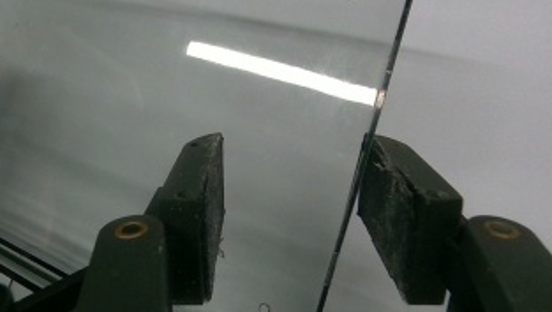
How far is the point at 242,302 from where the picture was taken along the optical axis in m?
0.127

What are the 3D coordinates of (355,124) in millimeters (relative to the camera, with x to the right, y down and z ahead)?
(26, -11, 128)

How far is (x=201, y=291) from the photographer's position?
70mm

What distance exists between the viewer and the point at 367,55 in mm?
132

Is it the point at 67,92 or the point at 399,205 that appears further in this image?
the point at 67,92

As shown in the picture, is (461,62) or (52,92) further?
(52,92)

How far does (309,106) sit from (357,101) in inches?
0.67

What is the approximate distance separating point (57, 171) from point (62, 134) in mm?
18

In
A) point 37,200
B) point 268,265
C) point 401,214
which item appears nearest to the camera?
point 401,214

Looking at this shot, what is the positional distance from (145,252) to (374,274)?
9.6 cm

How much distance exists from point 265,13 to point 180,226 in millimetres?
111

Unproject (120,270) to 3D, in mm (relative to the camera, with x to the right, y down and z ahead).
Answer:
(-24, 18, 59)

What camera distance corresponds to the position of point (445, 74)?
141 millimetres

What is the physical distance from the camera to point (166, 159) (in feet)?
0.532

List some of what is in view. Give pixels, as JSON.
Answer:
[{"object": "clear lid", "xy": [154, 67]}]

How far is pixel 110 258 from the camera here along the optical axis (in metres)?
0.061

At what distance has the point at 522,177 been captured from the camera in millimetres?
128

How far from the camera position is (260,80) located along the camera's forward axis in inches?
5.88
